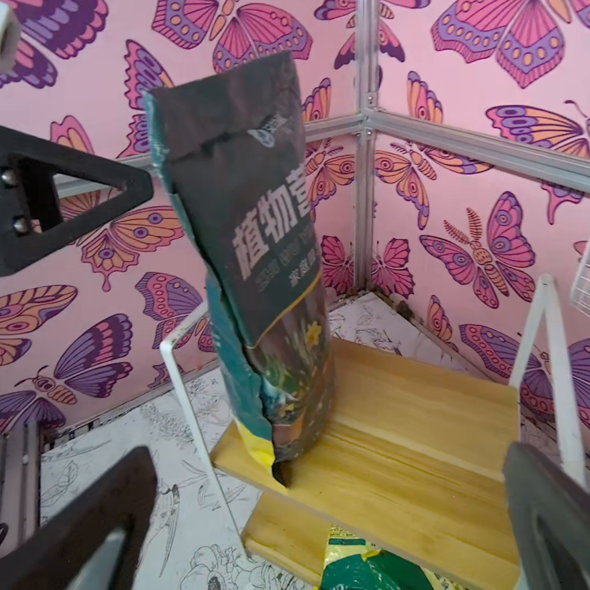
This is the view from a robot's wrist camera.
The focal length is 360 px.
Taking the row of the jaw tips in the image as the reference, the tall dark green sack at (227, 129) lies above it.
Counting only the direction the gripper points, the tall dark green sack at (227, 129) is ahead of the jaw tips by 0.16 m.
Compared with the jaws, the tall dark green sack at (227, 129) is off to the left.
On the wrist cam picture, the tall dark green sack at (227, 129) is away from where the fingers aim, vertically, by 0.06 m up.
